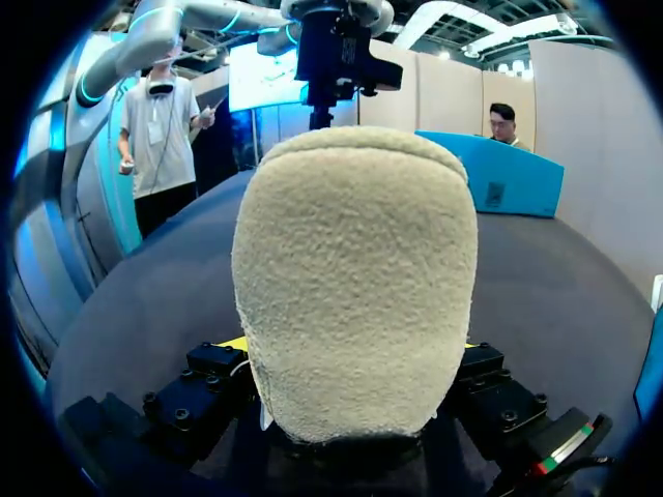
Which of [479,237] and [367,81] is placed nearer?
[367,81]

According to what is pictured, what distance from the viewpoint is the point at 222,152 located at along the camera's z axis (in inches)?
66.10

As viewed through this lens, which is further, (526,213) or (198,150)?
(198,150)

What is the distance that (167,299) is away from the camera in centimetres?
16.2

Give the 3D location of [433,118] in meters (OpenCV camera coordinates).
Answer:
(0.894, -1.394, 1.789)

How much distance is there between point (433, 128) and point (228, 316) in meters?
2.383

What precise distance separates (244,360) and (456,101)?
102.34 inches

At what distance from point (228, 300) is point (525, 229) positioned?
1.495ft

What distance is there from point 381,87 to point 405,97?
204.7 centimetres

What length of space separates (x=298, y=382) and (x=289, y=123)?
2.077 m

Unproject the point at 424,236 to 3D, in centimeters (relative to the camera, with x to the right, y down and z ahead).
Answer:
(1.7, -0.4, 4.6)

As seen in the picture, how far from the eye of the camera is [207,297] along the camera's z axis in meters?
0.170

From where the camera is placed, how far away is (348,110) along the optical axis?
5.161 feet

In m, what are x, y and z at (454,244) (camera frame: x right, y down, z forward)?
(0.026, -0.002, 0.048)

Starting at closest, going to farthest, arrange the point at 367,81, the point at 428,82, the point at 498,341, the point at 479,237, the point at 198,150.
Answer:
the point at 498,341 → the point at 367,81 → the point at 479,237 → the point at 198,150 → the point at 428,82

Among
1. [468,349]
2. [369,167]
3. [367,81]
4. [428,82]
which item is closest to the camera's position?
[369,167]

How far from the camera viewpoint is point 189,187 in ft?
3.205

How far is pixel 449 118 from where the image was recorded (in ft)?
5.834

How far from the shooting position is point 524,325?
131mm

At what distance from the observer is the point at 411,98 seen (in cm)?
167.6

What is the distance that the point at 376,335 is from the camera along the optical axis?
48 mm

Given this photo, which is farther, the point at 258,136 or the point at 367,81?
the point at 258,136

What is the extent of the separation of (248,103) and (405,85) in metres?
1.455
